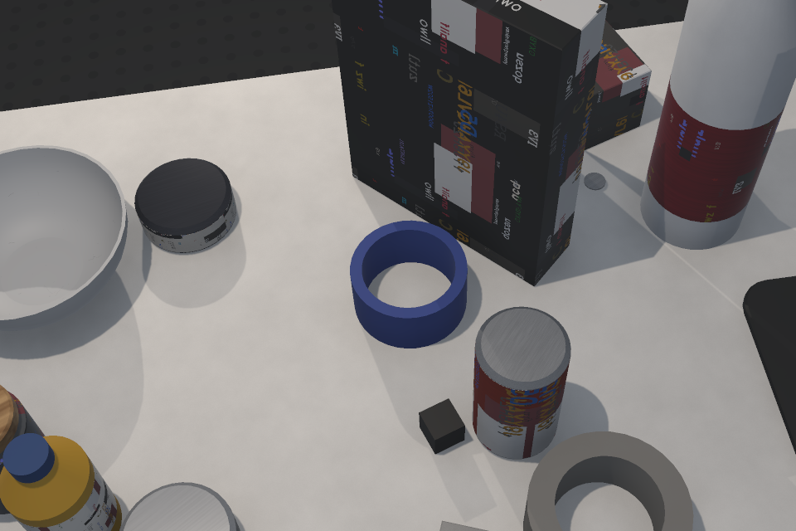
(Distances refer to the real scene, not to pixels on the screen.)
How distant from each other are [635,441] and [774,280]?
216 mm

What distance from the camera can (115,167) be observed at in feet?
3.274

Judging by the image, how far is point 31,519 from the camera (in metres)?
0.714

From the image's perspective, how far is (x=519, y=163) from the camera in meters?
0.793

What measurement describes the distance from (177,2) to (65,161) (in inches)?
53.58

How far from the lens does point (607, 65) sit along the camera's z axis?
0.944m

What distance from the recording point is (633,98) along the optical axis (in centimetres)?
95.8

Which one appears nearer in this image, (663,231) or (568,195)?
(568,195)

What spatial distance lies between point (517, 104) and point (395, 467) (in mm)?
290

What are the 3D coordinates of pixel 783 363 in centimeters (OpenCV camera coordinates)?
(30.5, 7.8, 84.3)

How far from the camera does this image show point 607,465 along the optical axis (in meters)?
0.779

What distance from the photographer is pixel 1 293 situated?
3.011 feet

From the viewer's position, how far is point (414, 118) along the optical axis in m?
0.844

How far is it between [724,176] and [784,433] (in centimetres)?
20.4

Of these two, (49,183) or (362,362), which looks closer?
(362,362)

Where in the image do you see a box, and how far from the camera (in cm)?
(474, 115), 78.8 cm

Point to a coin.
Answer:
[594,181]

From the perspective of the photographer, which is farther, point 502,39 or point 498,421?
point 498,421

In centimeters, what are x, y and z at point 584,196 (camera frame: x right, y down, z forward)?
(16.7, -6.2, 95.7)
